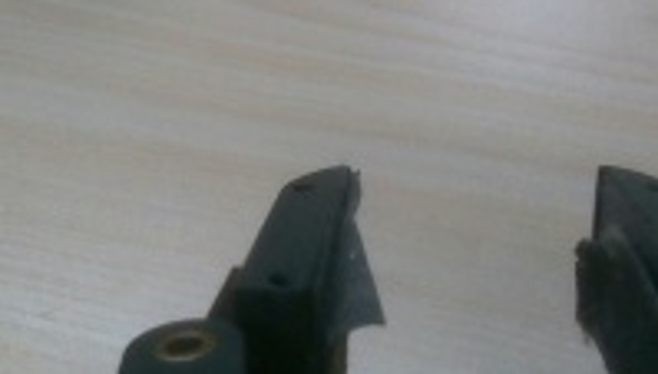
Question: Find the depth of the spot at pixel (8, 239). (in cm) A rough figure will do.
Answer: 17 centimeters

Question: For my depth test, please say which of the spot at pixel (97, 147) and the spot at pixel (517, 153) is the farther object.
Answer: the spot at pixel (97, 147)

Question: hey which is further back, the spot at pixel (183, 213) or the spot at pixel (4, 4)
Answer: the spot at pixel (4, 4)

